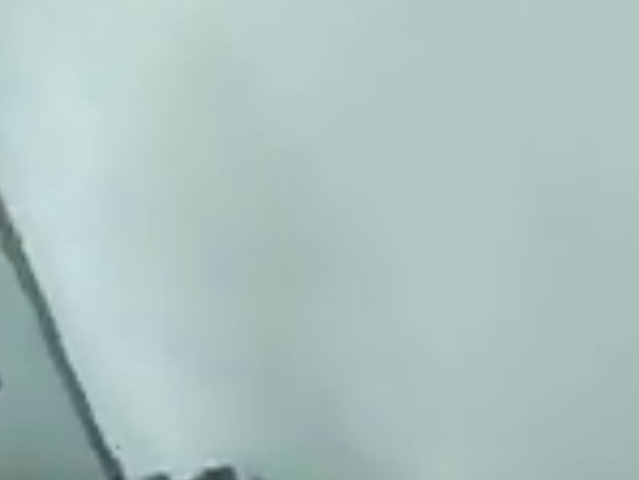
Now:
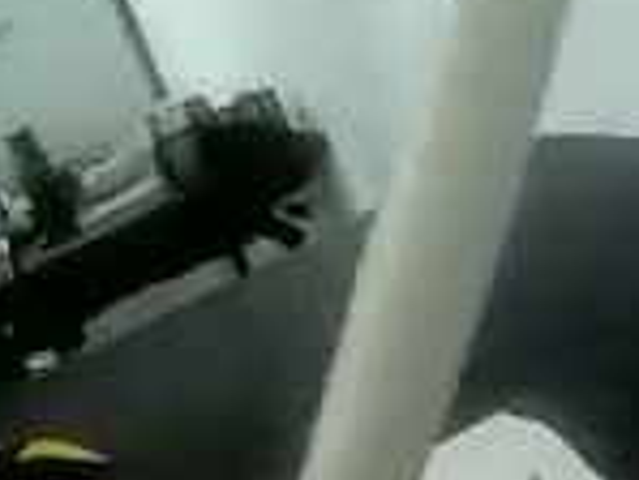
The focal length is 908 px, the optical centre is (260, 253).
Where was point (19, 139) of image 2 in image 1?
out of view
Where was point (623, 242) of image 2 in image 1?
out of view
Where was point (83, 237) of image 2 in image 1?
out of view
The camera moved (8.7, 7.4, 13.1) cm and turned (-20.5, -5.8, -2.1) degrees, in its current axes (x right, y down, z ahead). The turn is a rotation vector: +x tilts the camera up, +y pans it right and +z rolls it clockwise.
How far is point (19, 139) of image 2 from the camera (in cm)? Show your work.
Same point in image 1: out of view, so can't triangulate
Depth ≈ 153.6 cm
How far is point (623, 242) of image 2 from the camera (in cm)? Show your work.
Same point in image 1: out of view, so can't triangulate
Depth ≈ 53.0 cm
